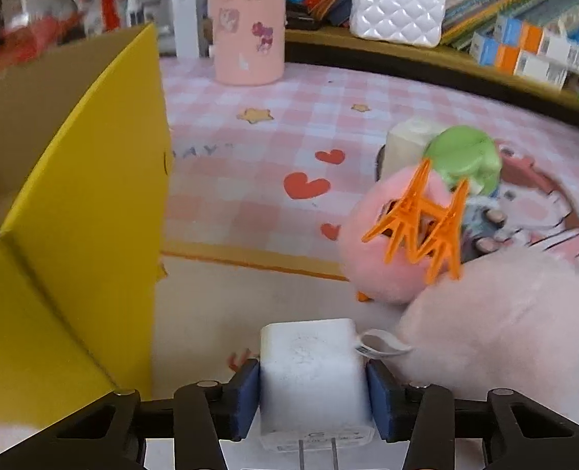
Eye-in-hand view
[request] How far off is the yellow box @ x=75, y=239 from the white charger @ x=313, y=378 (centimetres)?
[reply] It's about 9.3 cm.
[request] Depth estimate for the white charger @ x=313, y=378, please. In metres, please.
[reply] Its depth is about 0.129 m.
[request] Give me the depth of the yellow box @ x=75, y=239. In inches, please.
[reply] Around 4.1 in.
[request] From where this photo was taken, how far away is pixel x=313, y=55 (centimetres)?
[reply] Close to 50.4 cm.
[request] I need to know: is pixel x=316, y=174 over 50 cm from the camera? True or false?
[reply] false
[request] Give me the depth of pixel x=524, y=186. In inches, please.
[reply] Around 11.6 in.
